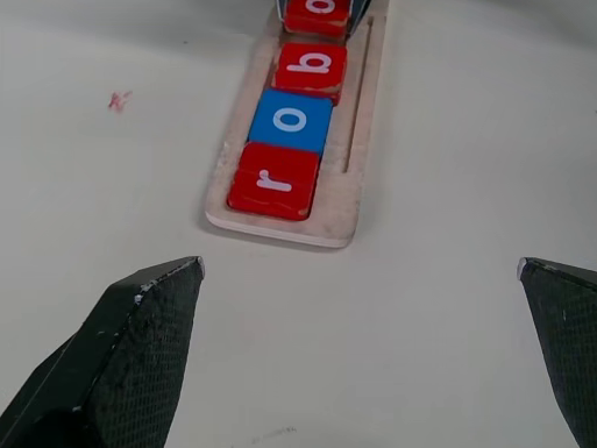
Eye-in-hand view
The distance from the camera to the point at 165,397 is 8 cm.
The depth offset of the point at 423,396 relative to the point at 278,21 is -8 cm.
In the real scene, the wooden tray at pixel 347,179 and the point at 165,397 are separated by 12 cm, point to point.
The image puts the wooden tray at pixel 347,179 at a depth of 19 cm.
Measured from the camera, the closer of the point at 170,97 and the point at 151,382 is the point at 151,382.
